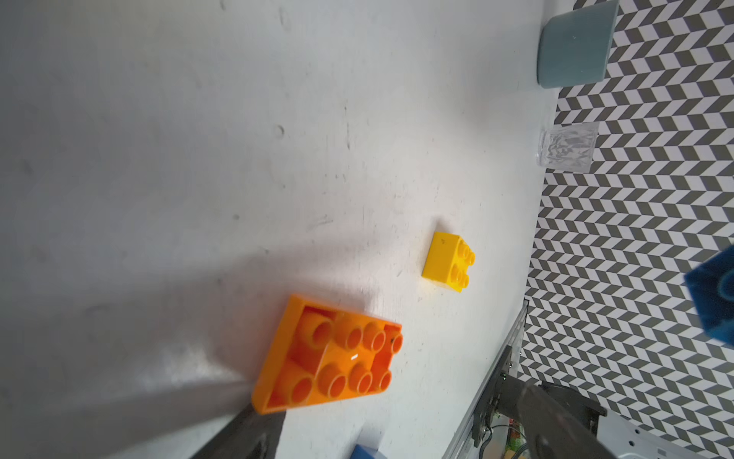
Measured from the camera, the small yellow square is 7 inches away.
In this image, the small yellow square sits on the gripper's right.
